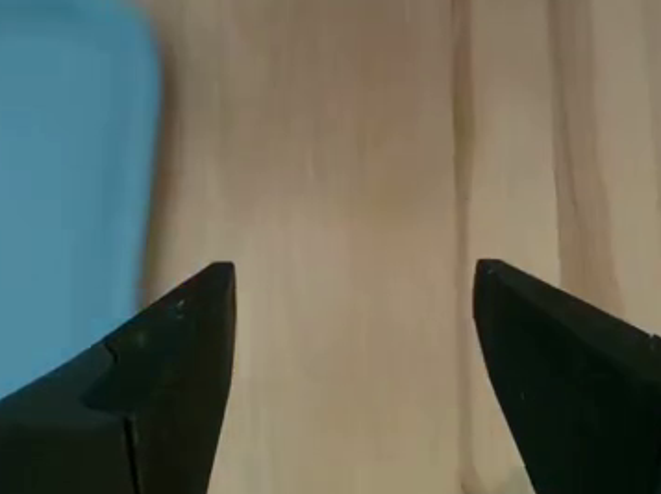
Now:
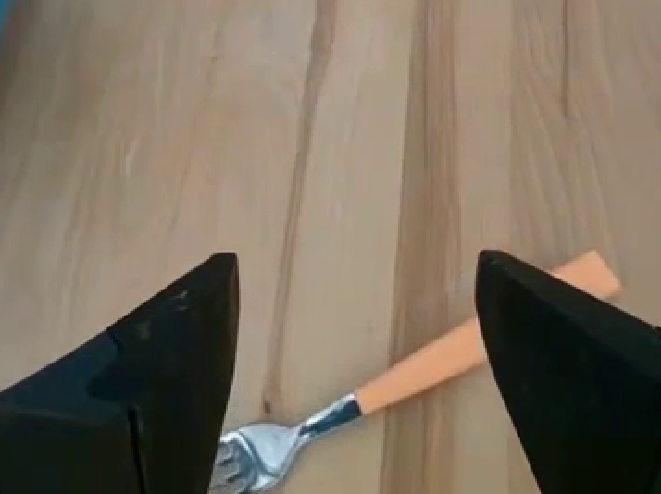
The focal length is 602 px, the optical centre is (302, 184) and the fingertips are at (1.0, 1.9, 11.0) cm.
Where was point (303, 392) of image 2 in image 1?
[495, 472]
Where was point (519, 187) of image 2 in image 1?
out of view
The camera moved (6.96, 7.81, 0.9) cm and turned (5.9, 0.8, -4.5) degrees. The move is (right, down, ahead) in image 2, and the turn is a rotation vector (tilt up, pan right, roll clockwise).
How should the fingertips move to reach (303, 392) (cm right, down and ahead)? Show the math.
In image 1: (495, 472)
Lens distortion: small
Without the rotation = (495, 472) rotated by (-5.9, -0.8, 4.5) degrees = (470, 566)
Shift in y = 566 − 392 = 174 px
Pixels from centre = 566 − 184 = 382 px
Depth = (focal length × move down − pixels from centre × move ahead) / shift = (602 × 7.81 − 382 × 0.9) / 174 = (4701.62 − 343.8) / 174 = 4357.82 / 174 = 25.0 cm
Right of the camera = (x − centre x) × depth / focal length = (303 − 302) × 25.0 / 602 = 0.0 cm
Down from the camera = (y − centre y) × depth / focal length = (392 − 184) × 25.0 / 602 = 8.6 cm
Offset = (right, down, depth) − fingertips = (0.0, 8.6, 25.0) − (1.0, 1.9, 11.0) = (-1.0, 6.7, 14.0) cm
Would closing now pinch that exact spot? no
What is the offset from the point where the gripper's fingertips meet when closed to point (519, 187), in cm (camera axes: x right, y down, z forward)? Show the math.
In image 1: out of view, so can't triangulate
Depth ≈ 27.0 cm
Right of the camera = (x − centre x) × depth / focal length = (519 − 302) × 27.0 / 602 = 9.7 cm
Down from the camera = (y − centre y) × depth / focal length = (187 − 184) × 27.0 / 602 = 0.1 cm
Offset = (right, down, depth) − fingertips = (9.7, 0.1, 27.0) − (1.0, 1.9, 11.0) = (8.7, -1.8, 16.0) cm
Would closing now pinch that exact spot? no
